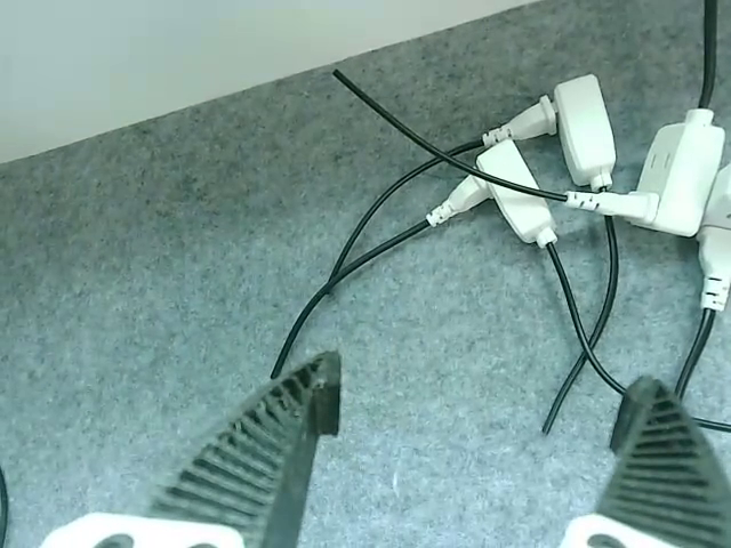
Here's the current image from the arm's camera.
* **3D distance between pixel column 37, row 34 and pixel column 426, row 475 (cm):** 32.7
* **farther of pixel column 37, row 34 and pixel column 579, row 340:** pixel column 37, row 34
* **pixel column 498, row 164 depth value (cm):** 26.0
* **shallower of pixel column 145, row 244 and pixel column 426, row 475:** pixel column 426, row 475
* **depth difference (pixel column 55, row 90 farther than pixel column 698, row 112) (cm):** 11.1
